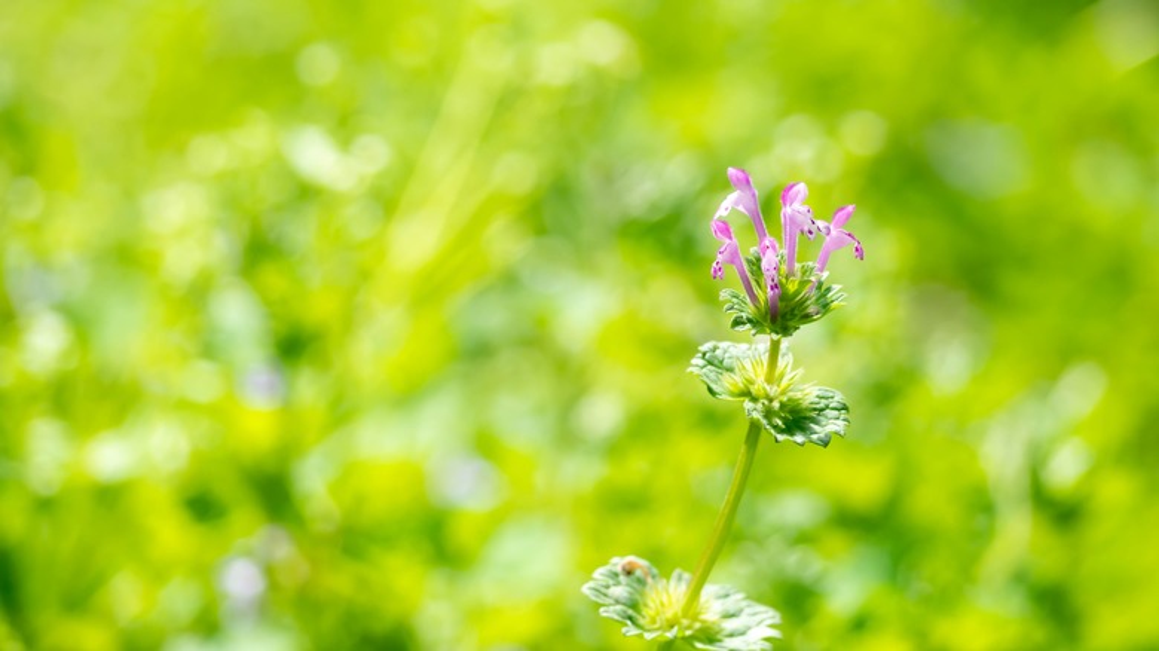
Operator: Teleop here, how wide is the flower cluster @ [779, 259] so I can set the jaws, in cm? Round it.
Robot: 2 cm.
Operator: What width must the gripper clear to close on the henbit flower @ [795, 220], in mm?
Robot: 5 mm.
